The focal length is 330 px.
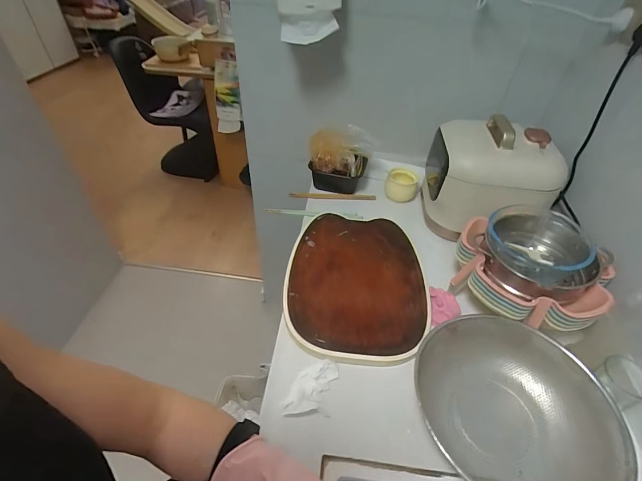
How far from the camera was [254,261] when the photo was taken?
173.1 centimetres

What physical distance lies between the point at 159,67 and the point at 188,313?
49.45 inches

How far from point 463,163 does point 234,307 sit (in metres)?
1.345

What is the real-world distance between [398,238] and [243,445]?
555 millimetres

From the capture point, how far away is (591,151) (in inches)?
27.40

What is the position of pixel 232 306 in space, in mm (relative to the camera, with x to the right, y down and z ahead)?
(-452, 338, 1701)

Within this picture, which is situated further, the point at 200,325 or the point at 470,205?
the point at 200,325

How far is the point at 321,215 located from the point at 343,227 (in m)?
0.064

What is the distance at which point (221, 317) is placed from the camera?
1723 millimetres

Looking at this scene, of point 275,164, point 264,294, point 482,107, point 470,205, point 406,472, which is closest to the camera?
point 406,472

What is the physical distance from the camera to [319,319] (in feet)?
2.078

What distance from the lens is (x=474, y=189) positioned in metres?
0.703

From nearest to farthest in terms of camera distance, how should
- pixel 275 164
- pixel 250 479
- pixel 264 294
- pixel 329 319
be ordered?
pixel 250 479 → pixel 329 319 → pixel 275 164 → pixel 264 294

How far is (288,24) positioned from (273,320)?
1290 millimetres

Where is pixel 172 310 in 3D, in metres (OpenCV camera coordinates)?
(-0.774, 0.367, 1.739)

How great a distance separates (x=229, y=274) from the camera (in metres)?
1.806

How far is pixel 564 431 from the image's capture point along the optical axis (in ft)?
1.696

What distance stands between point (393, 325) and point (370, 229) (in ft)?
0.879

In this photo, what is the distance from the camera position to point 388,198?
2.986 ft

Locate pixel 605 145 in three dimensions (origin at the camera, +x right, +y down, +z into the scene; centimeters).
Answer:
(57.9, -19.3, 68.0)

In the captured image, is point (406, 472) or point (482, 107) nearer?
point (406, 472)

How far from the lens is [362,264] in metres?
0.725

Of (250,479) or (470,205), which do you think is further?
(470,205)
